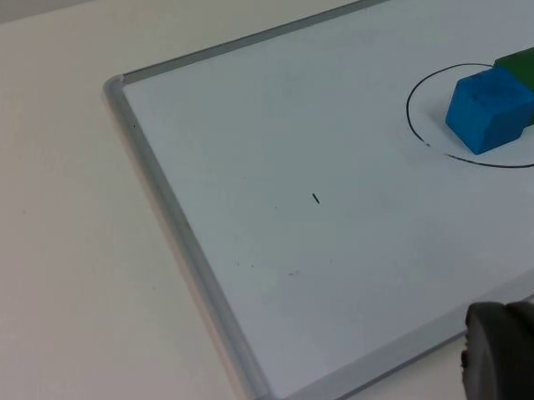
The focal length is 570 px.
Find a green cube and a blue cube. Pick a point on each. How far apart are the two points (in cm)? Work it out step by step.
Green cube: pixel (533, 66), depth ≈ 51.4 cm
Blue cube: pixel (492, 108), depth ≈ 48.1 cm
Gap in the image plane ≈ 6.4 cm
Depth gap = 51.4 - 48.1 = 3.3 cm
Distance = √(gap in the image plane² + depth gap²) = √(6.4² + 3.3²) = 7.2 cm
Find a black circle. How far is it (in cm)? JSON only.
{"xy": [408, 105], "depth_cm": 56.1}
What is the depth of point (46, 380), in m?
0.389
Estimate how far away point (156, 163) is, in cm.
51.9
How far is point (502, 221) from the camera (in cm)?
46.7
